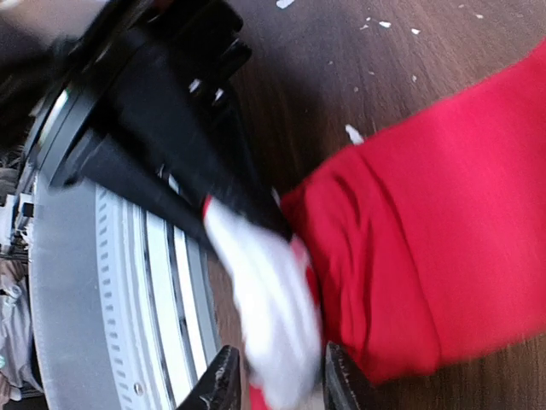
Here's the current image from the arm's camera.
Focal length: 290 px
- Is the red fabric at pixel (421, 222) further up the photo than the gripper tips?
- Yes.
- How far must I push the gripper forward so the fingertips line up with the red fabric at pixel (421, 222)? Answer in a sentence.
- The fingertips would come level with the red fabric at pixel (421, 222) after a forward move of 0.6 inches.
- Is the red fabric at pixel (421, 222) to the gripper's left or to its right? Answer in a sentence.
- The lateral correction needed for the red fabric at pixel (421, 222) is to the right.
